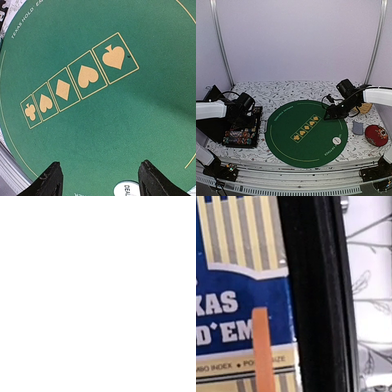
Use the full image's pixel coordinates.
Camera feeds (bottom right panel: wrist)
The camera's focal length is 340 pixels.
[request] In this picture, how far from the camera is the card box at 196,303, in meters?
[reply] 0.112 meters
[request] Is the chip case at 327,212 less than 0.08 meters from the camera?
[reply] no
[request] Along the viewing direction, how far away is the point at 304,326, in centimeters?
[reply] 11.9 centimeters
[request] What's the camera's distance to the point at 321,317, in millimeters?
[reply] 111 millimeters
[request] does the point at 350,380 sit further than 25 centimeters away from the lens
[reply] no
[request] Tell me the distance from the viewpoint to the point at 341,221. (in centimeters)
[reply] 10.7 centimeters
